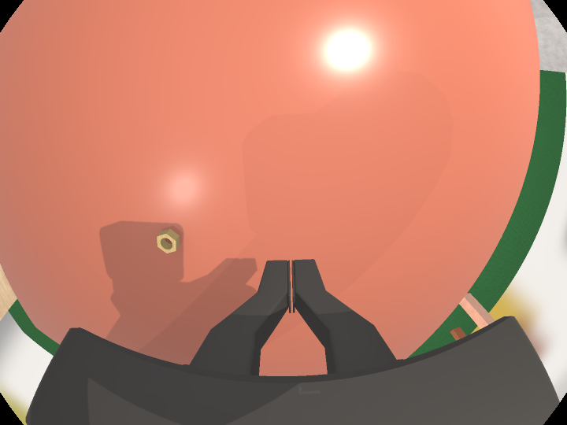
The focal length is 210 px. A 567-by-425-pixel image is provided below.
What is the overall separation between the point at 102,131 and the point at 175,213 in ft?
0.234

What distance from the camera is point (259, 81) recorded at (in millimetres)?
90

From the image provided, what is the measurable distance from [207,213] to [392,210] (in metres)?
0.119

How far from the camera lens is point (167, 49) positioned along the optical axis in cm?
7.4

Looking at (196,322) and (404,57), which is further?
(196,322)

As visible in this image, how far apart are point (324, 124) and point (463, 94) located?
0.123 metres

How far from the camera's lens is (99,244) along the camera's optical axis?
113 millimetres

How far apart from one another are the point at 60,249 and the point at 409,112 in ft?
0.979

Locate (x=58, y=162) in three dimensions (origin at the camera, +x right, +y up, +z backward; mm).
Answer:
(-162, 36, -84)

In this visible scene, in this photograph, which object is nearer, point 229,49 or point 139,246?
point 229,49

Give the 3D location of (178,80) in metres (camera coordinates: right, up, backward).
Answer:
(-0.054, 0.068, -0.083)

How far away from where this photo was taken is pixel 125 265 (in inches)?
4.84

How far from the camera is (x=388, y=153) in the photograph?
11.3cm

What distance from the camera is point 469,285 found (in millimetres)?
200

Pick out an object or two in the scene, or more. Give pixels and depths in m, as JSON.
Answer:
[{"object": "nut", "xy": [164, 243], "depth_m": 0.117}]

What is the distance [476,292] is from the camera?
5.107 feet

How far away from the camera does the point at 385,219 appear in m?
0.132

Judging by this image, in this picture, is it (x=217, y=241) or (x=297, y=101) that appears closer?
(x=297, y=101)
